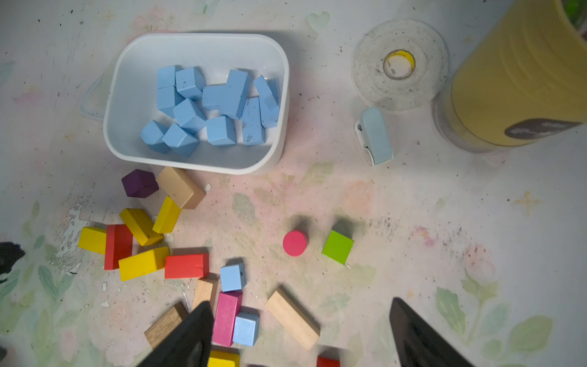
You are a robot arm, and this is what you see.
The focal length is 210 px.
Q: After applying np.flipud to the image, which would appear higher, the red block at (x=186, y=265) or the blue cube at (x=221, y=130)?
A) the red block
B) the blue cube
A: A)
Q: Which side edge, right or left, could the red block at (x=186, y=265) reach only after the longer sideways trip?
A) right
B) left
A: A)
Q: To approach the red block at (x=186, y=265) from its side facing toward the gripper, should you come in from the left or right, in the camera's view?
A) left
B) right
A: B)
